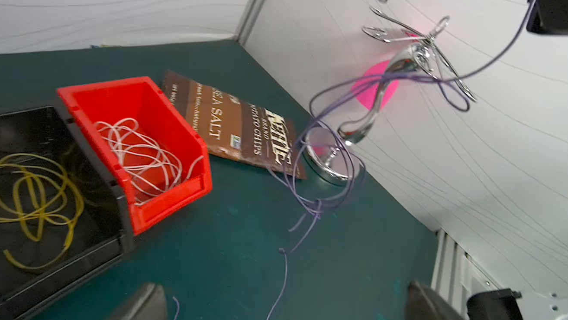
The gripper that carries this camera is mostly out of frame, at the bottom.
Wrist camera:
> sideways offset the red bin near (171, 209) vs gripper
141 millimetres to the left
> find the forward offset of the red bin near (171, 209) from the fingertips along the tool axis
about 223 millimetres
> What lateral offset separates the black bin near (54, 281) from the gripper's fingertips?
204 millimetres to the left
> What's the distance from my viewpoint to the black bin near (54, 281)?
about 258 millimetres
